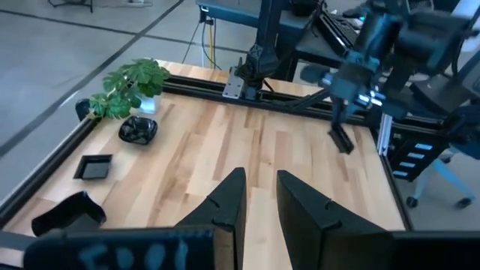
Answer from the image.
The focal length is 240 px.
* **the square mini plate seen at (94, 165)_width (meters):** 0.062
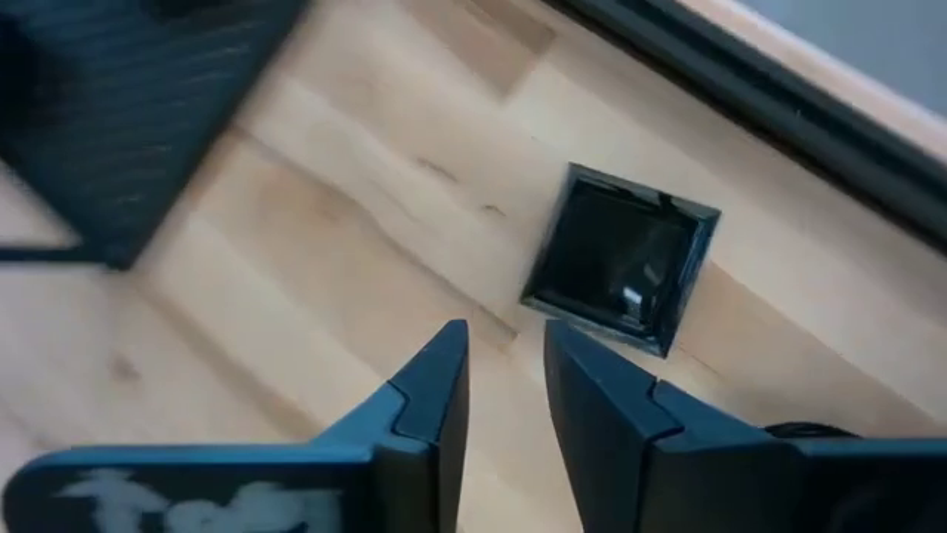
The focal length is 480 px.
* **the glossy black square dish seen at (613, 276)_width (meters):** 0.063
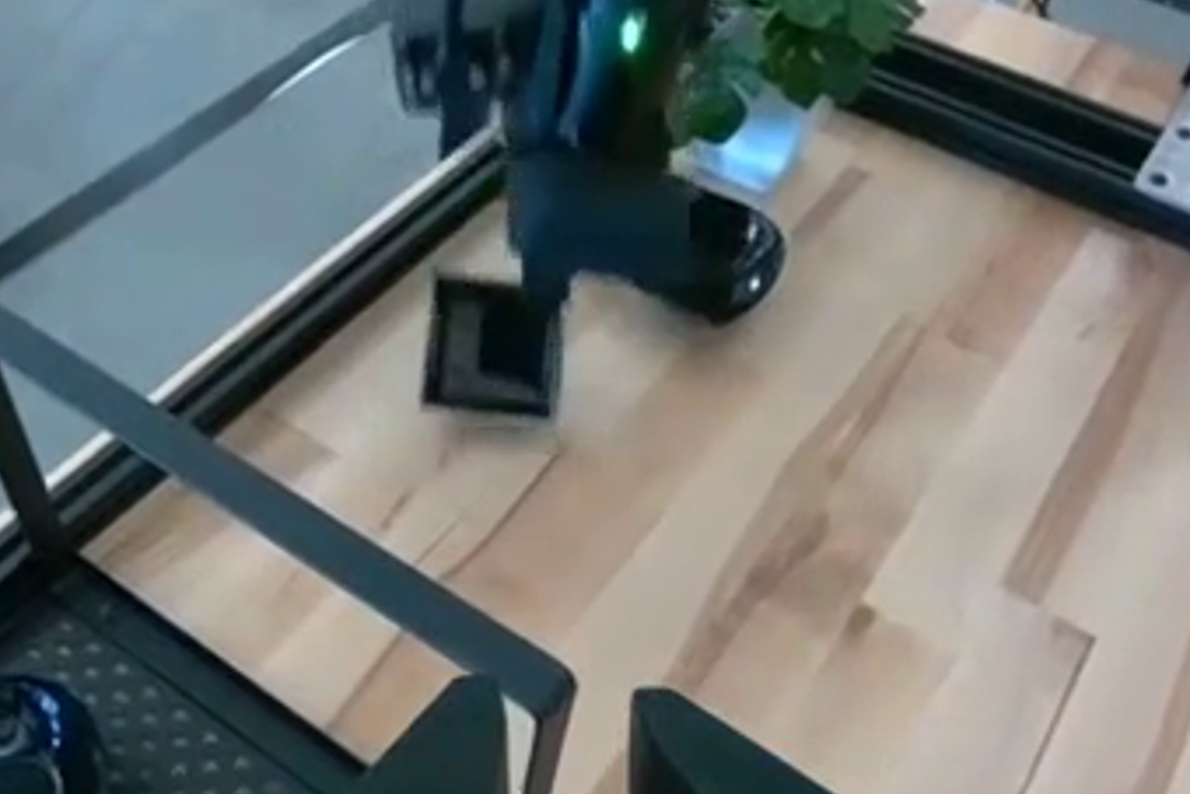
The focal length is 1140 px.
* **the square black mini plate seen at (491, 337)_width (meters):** 0.061
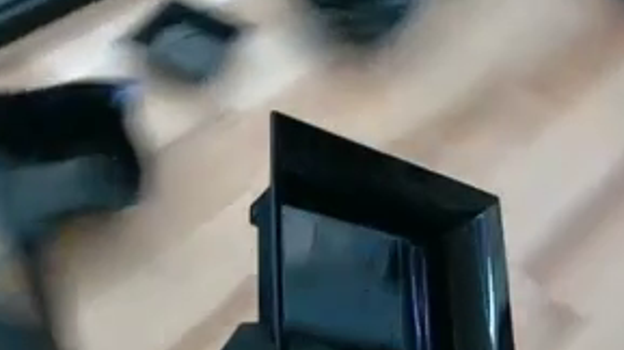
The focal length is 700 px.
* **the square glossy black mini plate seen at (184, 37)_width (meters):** 0.059
